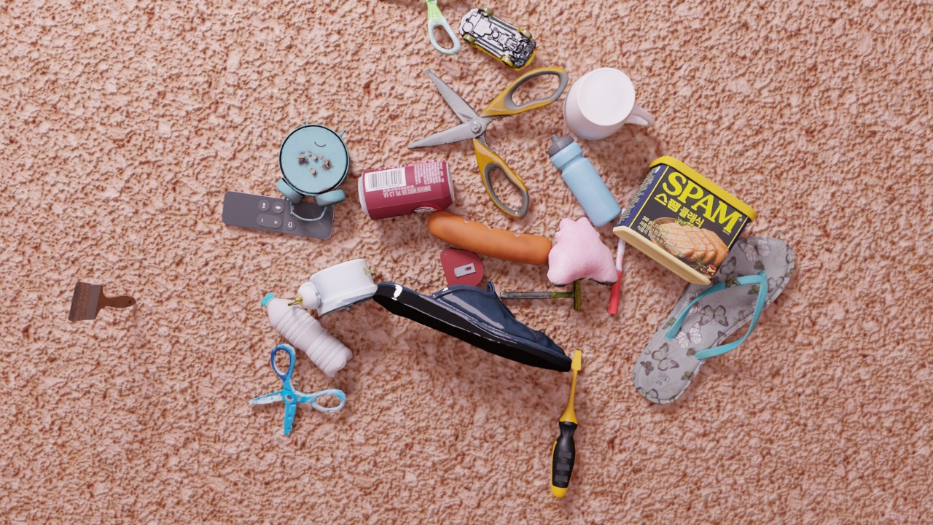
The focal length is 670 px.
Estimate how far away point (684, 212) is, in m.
0.792
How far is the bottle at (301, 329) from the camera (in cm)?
87.6
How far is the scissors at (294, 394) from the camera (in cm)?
88.8
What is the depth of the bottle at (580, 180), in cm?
85.3
